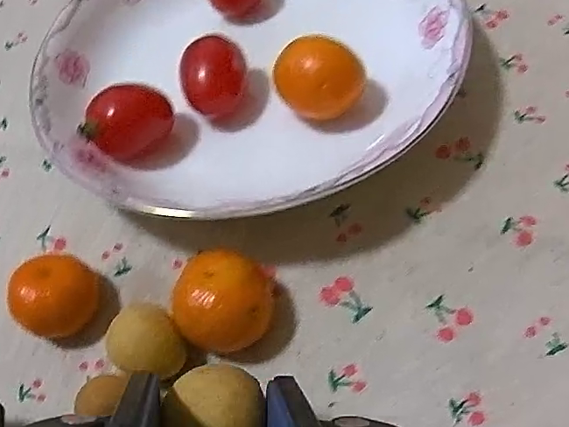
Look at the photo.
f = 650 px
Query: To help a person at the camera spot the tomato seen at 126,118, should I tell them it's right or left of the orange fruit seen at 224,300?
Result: left
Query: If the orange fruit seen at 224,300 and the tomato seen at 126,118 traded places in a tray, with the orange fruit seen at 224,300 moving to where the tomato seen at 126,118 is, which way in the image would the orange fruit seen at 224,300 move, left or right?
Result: left
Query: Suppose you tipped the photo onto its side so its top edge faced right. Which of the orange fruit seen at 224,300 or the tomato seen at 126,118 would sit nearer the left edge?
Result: the orange fruit
